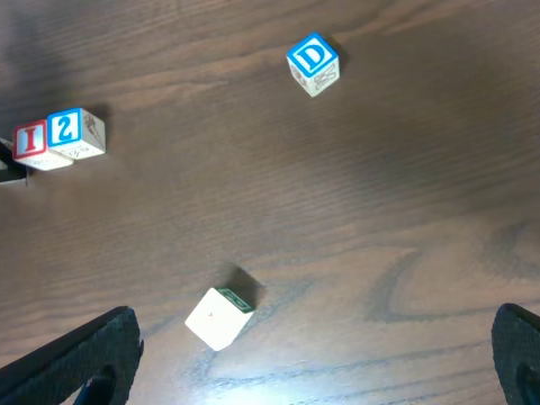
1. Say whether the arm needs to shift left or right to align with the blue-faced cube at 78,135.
left
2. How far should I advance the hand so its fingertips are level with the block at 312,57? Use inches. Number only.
8.8
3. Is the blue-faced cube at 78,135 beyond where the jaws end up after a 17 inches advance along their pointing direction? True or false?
false
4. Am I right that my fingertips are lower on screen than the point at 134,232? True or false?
true
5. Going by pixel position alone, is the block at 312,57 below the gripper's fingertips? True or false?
false
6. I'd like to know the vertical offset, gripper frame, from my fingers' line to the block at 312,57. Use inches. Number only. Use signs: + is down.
-2.2
